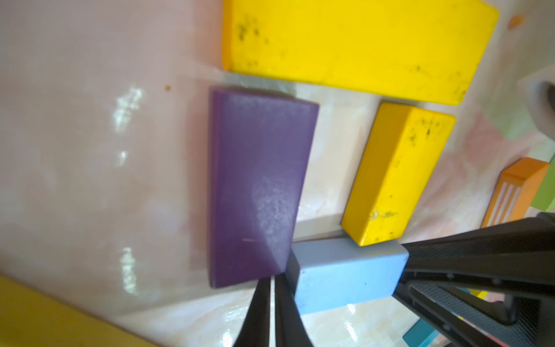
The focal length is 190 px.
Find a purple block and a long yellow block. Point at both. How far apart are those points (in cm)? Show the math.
Purple block: pixel (263, 124), depth ≈ 5.0 cm
Long yellow block: pixel (409, 135), depth ≈ 7.3 cm
Offset across the image ≈ 5.3 cm
Depth offset = 7.3 − 5.0 = 2.3 cm
Distance = √(offset across the image² + depth offset²) = √(5.3² + 2.3²) = 5.8 cm
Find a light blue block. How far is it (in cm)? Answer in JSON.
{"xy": [338, 273], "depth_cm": 8.6}
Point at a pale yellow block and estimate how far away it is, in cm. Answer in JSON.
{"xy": [49, 326], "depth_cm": 5.7}
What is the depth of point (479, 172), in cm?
13.8
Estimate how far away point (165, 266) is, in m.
0.072
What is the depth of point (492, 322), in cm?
8.9
